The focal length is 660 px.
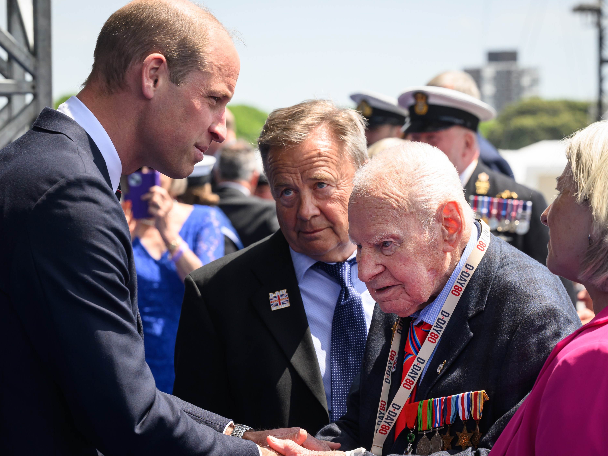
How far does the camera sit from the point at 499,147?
71.5 metres

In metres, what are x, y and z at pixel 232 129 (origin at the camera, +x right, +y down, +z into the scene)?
(-0.94, -1.29, 8.66)

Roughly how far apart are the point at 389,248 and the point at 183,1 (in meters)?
0.98

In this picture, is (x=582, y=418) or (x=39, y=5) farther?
(x=39, y=5)

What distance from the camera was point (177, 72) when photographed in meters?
1.87

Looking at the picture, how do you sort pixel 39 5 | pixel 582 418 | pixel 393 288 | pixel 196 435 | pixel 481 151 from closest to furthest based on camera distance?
1. pixel 582 418
2. pixel 196 435
3. pixel 393 288
4. pixel 39 5
5. pixel 481 151

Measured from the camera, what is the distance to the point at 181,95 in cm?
189

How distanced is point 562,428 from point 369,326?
1164 mm

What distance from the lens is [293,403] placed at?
8.15 ft

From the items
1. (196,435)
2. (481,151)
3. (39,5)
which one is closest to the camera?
(196,435)

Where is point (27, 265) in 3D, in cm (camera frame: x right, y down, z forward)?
(-65, 9, 155)

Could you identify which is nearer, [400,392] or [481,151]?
[400,392]

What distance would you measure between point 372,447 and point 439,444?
0.87ft

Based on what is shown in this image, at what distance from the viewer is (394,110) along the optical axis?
243 inches

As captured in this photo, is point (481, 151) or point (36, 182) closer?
point (36, 182)

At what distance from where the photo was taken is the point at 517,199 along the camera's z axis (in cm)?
438

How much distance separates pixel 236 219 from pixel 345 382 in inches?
144

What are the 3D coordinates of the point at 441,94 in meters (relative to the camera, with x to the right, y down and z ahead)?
(0.98, -0.95, 4.72)

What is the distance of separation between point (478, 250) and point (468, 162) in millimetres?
2765

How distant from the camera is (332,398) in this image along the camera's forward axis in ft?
8.28

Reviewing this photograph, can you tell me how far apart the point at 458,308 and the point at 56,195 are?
1.21 m

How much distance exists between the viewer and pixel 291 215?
271 cm

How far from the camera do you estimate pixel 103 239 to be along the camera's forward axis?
1.59 metres
